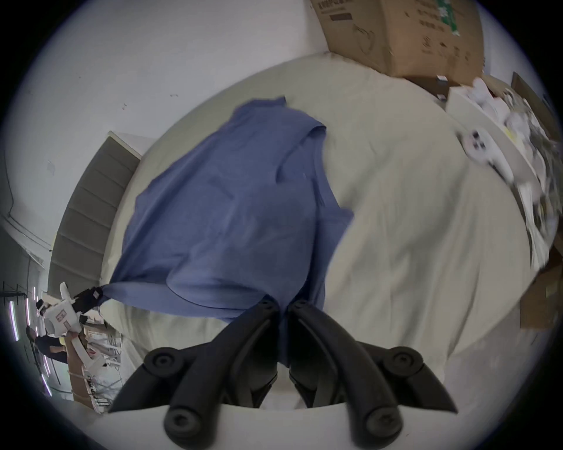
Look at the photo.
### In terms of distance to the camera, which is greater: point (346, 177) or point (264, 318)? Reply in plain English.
Point (346, 177) is further.

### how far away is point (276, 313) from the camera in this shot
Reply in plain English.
About 0.083 meters.

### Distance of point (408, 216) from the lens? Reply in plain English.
0.162 meters.

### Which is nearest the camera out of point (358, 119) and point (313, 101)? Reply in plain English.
Point (358, 119) is the nearer one.

